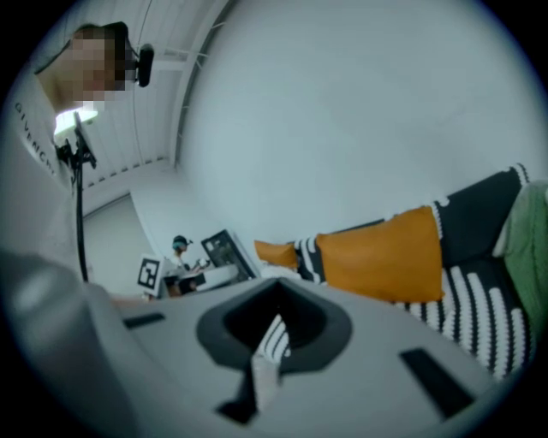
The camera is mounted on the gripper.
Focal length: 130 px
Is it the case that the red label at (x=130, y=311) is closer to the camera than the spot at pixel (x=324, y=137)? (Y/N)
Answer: I can't see the red label here.
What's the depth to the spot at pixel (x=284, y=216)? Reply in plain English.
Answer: Somewhere near 96.8 centimetres.
